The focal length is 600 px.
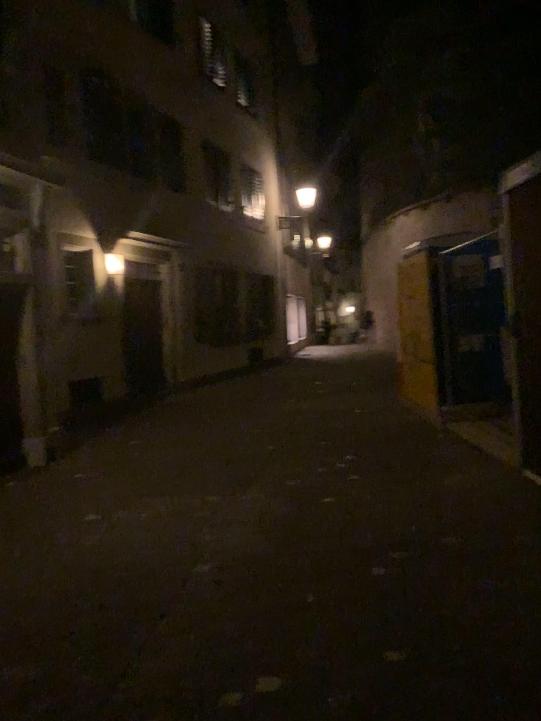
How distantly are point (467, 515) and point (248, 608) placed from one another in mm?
1853

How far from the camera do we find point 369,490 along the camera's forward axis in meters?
4.98

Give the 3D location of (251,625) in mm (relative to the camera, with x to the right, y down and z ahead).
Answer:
(-92, 1352, 2988)

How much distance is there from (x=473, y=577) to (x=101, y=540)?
2.43m

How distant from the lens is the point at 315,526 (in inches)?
167

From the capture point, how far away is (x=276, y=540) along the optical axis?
403cm

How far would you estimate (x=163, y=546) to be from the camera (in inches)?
159

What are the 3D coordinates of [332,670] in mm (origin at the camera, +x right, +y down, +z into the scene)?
(270, 1355, 2570)

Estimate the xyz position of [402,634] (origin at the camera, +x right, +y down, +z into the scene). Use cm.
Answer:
(62, 131, 281)

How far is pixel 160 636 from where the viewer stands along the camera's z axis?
295 centimetres

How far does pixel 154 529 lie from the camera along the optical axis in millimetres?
4348

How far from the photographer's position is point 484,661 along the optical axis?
254 cm

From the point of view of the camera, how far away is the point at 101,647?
2875mm

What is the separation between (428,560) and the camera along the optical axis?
355 centimetres
